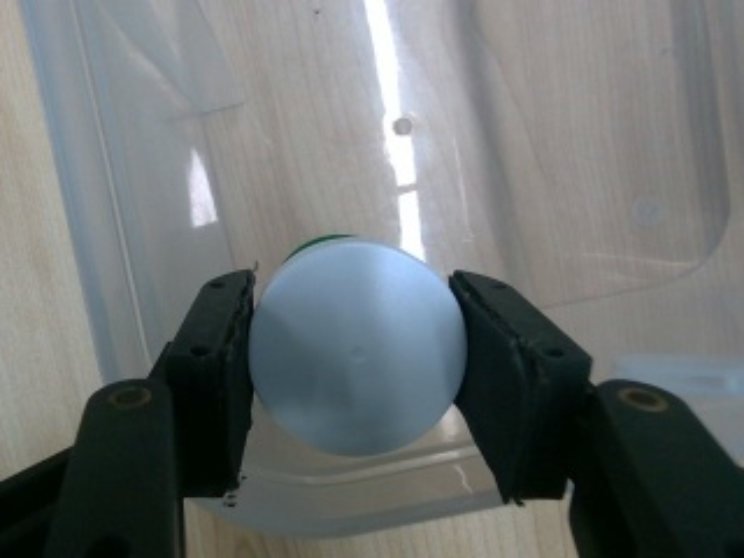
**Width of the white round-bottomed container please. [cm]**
3.9 cm.

